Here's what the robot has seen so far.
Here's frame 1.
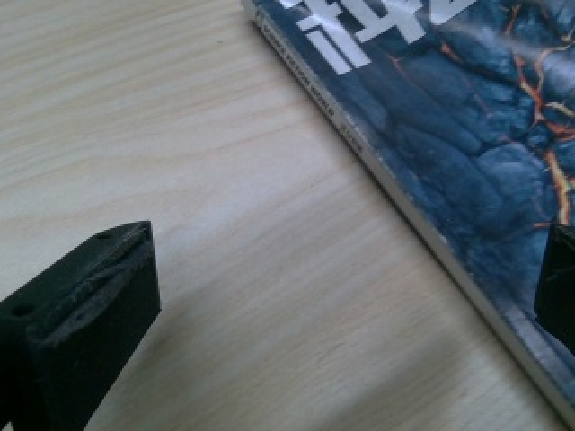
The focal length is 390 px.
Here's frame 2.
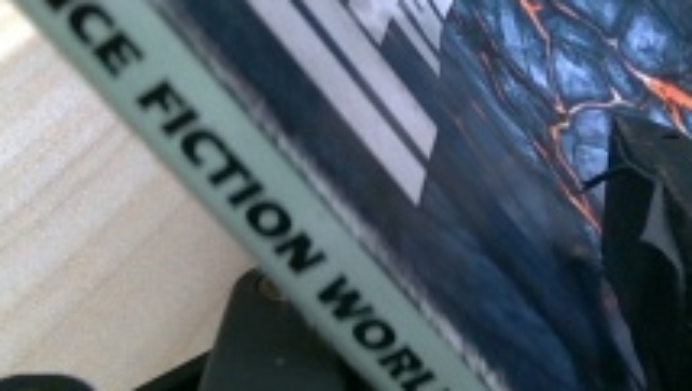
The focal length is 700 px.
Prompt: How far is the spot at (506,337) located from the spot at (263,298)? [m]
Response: 0.026 meters.

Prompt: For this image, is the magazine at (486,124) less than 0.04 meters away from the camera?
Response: No.

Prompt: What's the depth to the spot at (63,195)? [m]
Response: 0.156 meters.

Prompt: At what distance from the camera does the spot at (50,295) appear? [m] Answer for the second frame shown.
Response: 0.149 meters.

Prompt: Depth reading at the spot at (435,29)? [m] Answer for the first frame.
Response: 0.154 meters.

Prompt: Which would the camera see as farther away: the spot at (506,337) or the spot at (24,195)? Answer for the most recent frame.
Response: The spot at (24,195).

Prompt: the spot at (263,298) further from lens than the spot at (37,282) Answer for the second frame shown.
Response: No.

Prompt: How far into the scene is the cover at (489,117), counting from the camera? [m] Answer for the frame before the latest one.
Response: 0.141 meters.

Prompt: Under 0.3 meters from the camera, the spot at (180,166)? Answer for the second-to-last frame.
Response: Yes.

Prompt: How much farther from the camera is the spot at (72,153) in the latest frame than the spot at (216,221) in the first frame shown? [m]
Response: 0.040 meters.

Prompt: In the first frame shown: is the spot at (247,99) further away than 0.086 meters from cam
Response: Yes.

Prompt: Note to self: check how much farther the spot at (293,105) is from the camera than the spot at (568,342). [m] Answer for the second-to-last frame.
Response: 0.067 meters.

